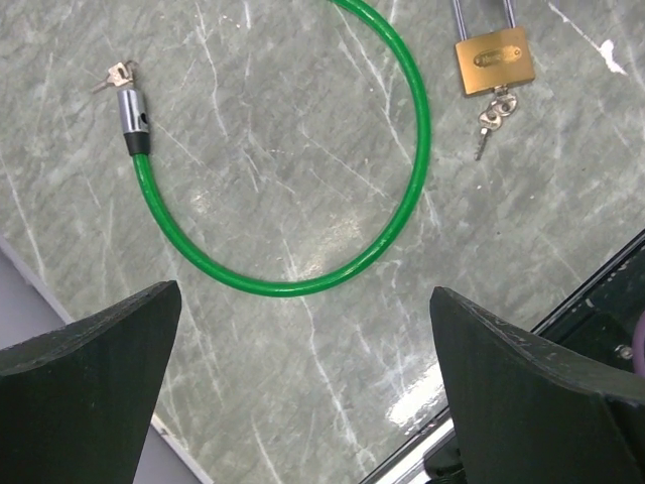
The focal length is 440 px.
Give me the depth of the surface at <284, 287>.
About 15.1 inches from the camera.
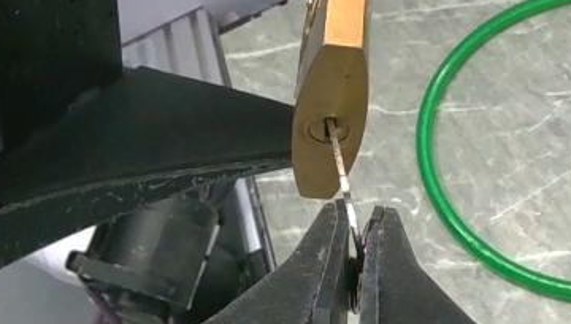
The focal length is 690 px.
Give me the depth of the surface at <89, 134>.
About 7.8 inches from the camera.
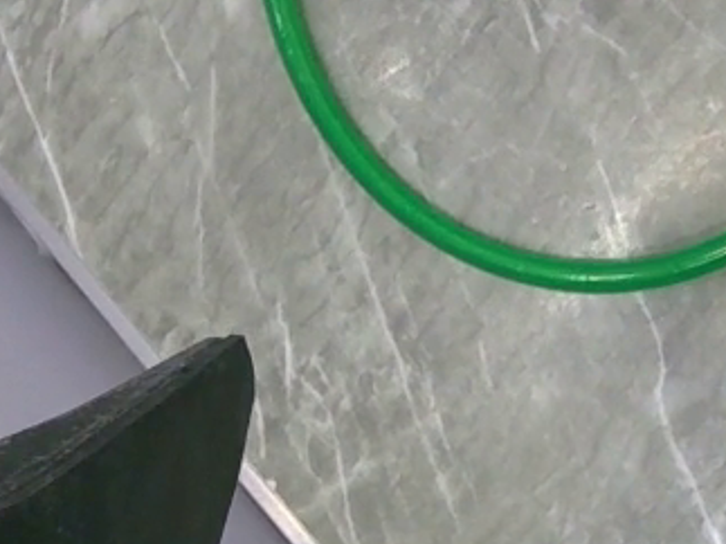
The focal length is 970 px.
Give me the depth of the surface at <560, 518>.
About 15.2 inches from the camera.
